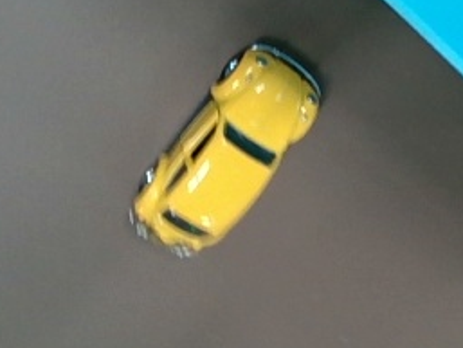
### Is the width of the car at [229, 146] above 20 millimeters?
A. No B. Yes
B

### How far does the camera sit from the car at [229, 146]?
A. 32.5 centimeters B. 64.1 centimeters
A

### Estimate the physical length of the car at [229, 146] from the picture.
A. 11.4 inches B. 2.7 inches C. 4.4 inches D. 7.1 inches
C

